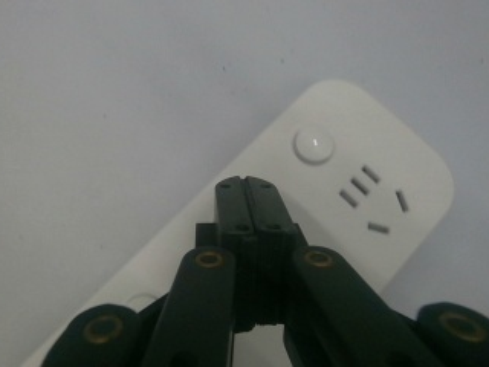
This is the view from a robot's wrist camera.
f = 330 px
Would nudging the camera rightward bring the power strip closer to the middle of the view? yes
Would the test x < width / 2 evaluate to true for the power strip? no
